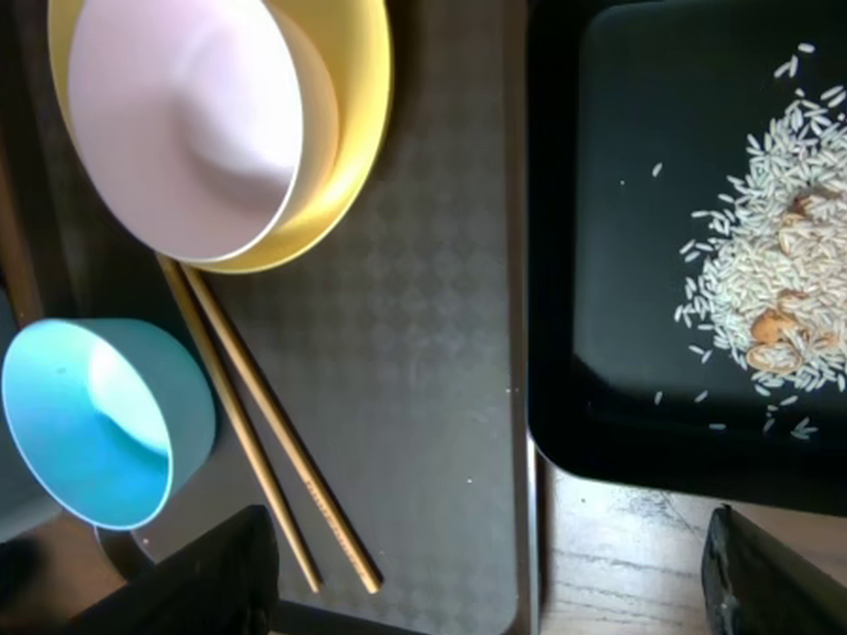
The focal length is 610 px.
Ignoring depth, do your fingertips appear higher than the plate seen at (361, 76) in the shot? No.
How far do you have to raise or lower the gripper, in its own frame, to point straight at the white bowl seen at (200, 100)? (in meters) Up by 0.053 m.
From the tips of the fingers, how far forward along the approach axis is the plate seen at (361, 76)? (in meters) Approximately 0.205 m.
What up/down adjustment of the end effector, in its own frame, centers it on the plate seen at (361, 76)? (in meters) Up by 0.064 m.
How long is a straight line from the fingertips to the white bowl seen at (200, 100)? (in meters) Approximately 0.281 m.
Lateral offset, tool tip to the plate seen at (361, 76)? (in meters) Left by 0.052 m.
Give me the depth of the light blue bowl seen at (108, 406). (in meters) Approximately 0.377 m.
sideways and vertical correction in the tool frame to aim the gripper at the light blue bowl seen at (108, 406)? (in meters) Left by 0.234 m and down by 0.125 m.
